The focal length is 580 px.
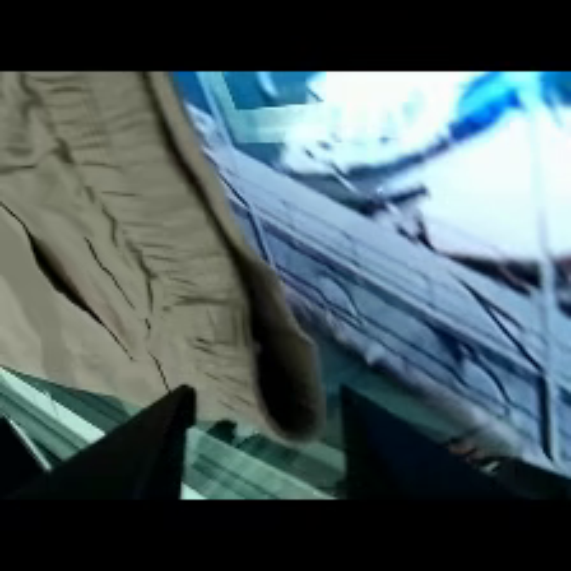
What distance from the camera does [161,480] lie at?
16.3cm

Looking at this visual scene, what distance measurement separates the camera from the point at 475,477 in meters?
0.138

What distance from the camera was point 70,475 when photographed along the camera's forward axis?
132 millimetres

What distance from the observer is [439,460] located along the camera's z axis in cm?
14.6

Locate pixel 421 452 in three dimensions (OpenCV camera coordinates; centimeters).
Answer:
(4.5, 3.5, 15.0)

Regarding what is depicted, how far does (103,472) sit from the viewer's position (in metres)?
0.133

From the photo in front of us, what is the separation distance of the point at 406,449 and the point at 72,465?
83 millimetres

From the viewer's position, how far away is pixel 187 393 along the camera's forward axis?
0.620 feet

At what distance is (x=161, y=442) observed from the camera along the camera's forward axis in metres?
0.157

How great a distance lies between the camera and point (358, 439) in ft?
0.578

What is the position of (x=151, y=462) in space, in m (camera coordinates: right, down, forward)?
(-0.025, 0.037, 0.149)

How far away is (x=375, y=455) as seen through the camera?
0.527ft

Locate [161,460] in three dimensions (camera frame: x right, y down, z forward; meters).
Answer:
(-0.023, 0.039, 0.159)
